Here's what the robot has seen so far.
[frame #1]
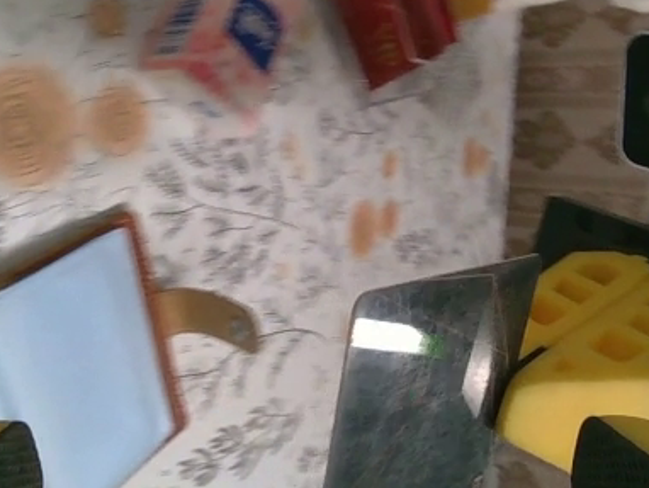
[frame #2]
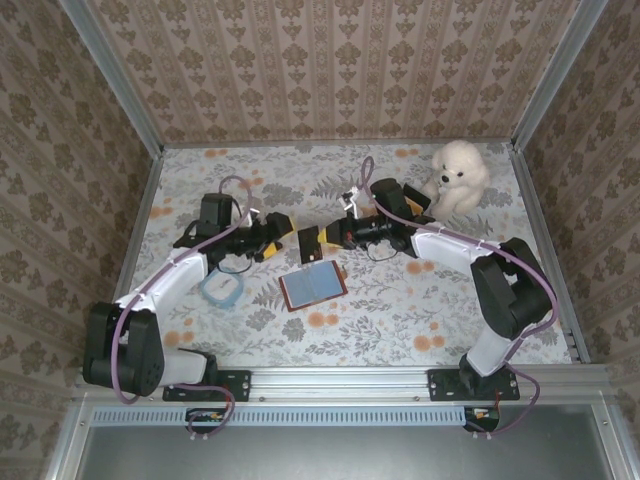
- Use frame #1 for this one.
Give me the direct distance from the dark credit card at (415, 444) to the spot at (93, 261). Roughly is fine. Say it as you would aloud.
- fifteen centimetres
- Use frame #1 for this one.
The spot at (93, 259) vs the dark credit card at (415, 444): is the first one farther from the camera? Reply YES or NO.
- YES
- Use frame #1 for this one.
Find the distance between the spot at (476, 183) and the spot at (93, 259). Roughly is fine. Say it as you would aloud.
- forty-seven centimetres
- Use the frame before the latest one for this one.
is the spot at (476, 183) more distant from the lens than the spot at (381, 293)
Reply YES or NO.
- YES
